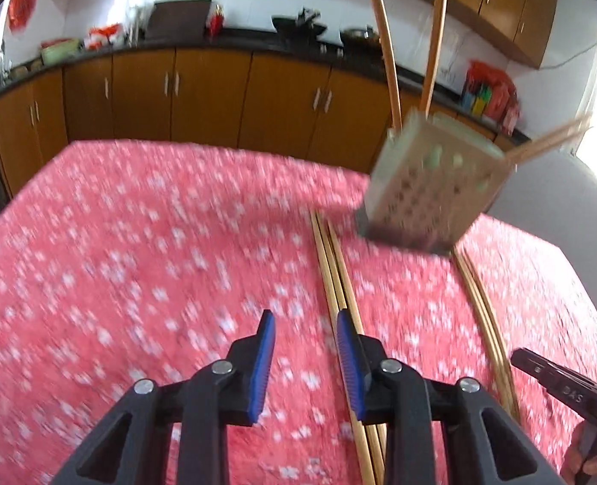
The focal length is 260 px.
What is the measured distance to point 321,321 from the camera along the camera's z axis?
187mm

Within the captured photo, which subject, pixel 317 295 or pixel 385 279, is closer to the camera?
pixel 317 295

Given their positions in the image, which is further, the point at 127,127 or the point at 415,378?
the point at 127,127

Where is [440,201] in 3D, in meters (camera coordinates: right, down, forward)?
(0.139, -0.042, 0.232)

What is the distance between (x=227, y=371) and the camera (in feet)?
0.237

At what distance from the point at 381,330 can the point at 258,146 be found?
1.281m

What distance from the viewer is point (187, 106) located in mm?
1095

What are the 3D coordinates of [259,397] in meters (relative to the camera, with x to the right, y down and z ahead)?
(-0.012, 0.047, 0.070)

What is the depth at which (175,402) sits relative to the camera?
63mm

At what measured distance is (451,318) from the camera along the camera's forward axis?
21.4 cm

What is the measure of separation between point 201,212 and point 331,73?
1.151 meters

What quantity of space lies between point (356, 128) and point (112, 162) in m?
1.240

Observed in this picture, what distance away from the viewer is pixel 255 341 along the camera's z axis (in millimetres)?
91

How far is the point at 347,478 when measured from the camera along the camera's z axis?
10.5cm

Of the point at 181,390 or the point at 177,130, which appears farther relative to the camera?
the point at 177,130

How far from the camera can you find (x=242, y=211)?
0.257m

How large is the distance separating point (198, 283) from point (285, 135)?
123.5 centimetres
